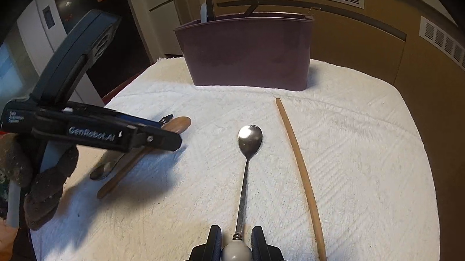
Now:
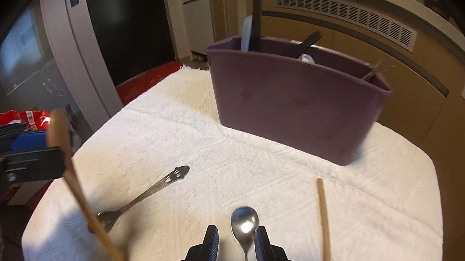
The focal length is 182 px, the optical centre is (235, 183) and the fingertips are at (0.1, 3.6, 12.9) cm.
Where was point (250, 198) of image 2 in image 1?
[221, 119]
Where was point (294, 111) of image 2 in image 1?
[245, 55]
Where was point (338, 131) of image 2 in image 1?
[283, 61]
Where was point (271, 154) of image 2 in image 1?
[236, 92]
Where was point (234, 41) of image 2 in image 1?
[195, 22]
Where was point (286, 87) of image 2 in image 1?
[235, 39]
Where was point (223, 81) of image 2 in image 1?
[189, 49]
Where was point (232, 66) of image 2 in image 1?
[194, 35]
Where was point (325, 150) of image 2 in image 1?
[282, 83]
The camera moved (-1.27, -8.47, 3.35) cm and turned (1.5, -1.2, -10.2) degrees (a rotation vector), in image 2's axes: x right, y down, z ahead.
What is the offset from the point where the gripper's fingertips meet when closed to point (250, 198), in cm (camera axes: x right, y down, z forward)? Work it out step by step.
Match in image 1: (221, 119)
Lens distortion: small
Corrected for the turn = (221, 119) rotated by (-1.5, 1.2, 10.2) degrees = (236, 123)
Disparity in y = 123 − 198 = -75 px
Pixels from centre = 123 − 183 = -60 px
Depth = (focal length × move down − pixels from centre × move ahead) ÷ disparity = (182 × (-8.47) − (-60) × 3.35) ÷ (-75) = (-1541.54 − (-201)) ÷ (-75) = -1340.54 ÷ (-75) = 17.9 cm
Right of the camera = (x − centre x) × depth ÷ focal length = (250 − 235) × 17.9 ÷ 182 = 1.5 cm
Down from the camera = (y − centre y) × depth ÷ focal length = (198 − 183) × 17.9 ÷ 182 = 1.5 cm
Offset = (right, down, depth) − fingertips = (1.5, 1.5, 17.9) − (0.1, 3.6, 12.9) = (1.4, -2.1, 5.0) cm
Would the fingertips close on that exact spot? no
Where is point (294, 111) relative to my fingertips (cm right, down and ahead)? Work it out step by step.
Match in image 1: (245, 55)
Lens distortion: too large to triangulate
Estimated depth ≈ 16.6 cm
Right of the camera ≈ 5.9 cm
Down from the camera ≈ -7.2 cm
Offset = (right, down, depth) − fingertips = (5.9, -7.2, 16.6) − (0.1, 3.6, 12.9) = (5.8, -10.8, 3.7) cm
Would the fingertips close on that exact spot? no
